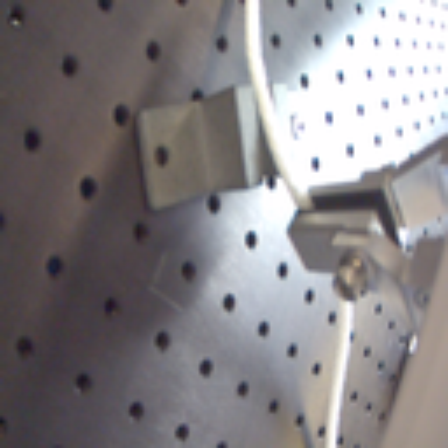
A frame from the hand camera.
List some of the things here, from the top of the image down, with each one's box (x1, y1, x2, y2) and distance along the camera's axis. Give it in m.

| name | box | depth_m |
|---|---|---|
| white cable | [245, 0, 312, 210] | 0.140 |
| grey metal bracket | [136, 88, 273, 210] | 0.149 |

